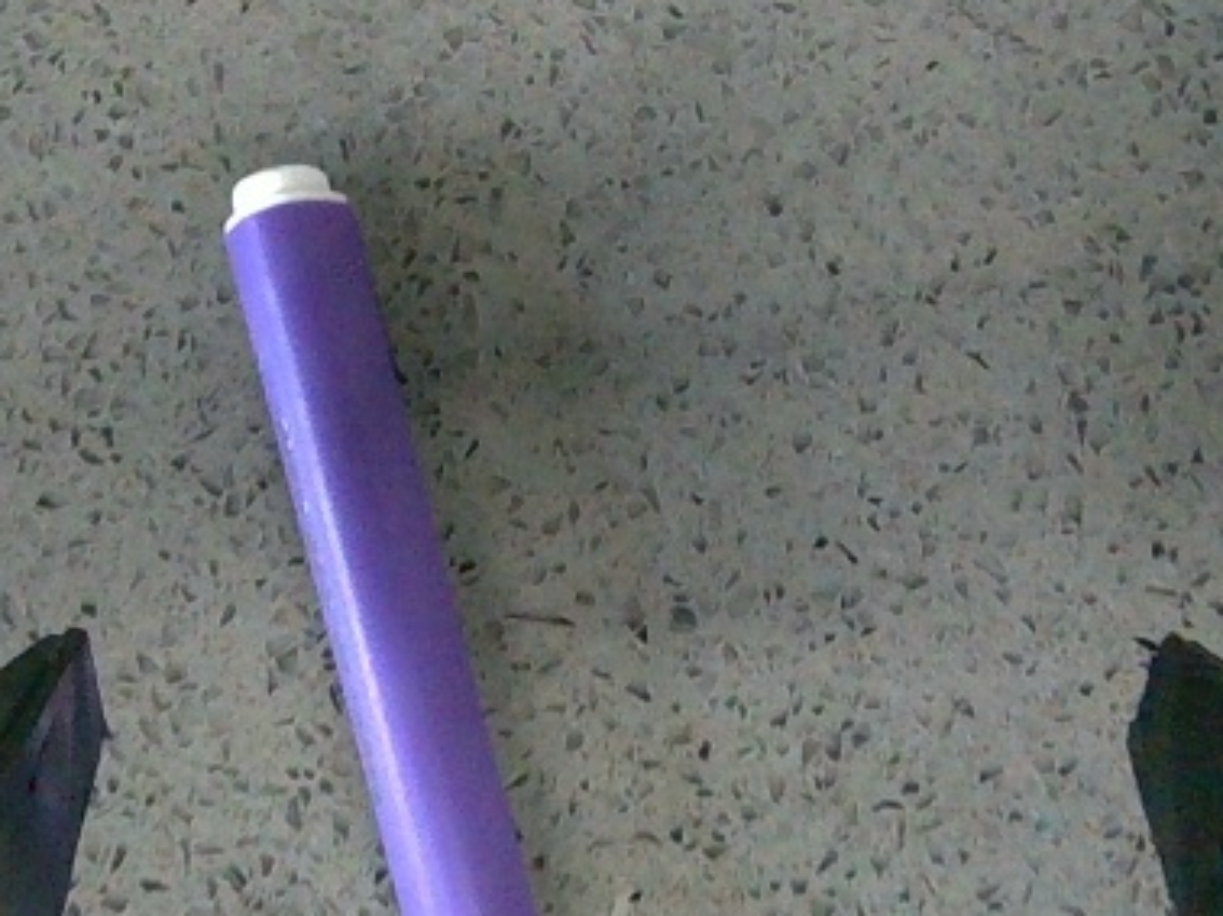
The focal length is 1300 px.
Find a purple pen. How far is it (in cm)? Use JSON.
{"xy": [292, 237], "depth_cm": 15.0}
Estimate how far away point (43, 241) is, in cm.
16.7
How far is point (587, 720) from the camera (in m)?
0.160
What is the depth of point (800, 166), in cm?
16.8
